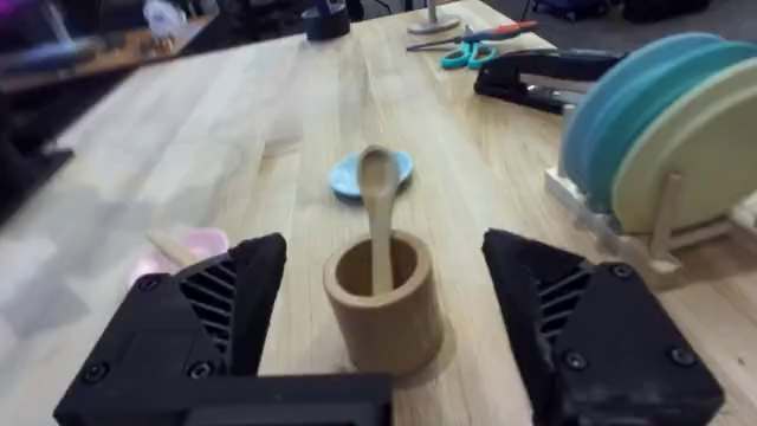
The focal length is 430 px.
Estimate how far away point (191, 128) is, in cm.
60.2
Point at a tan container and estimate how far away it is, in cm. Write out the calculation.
Location: (381, 304)
Opposite edges: (336, 313), (436, 295)
Span in the image = √((436 − 336)² + (313 − 295)²) = 102 px
True span ≈ 5.2 cm
Distance = focal length × true span / span in the image = 430 × 5.2 / 102 = 21.9 cm
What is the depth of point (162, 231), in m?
0.404
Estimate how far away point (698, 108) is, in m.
0.196
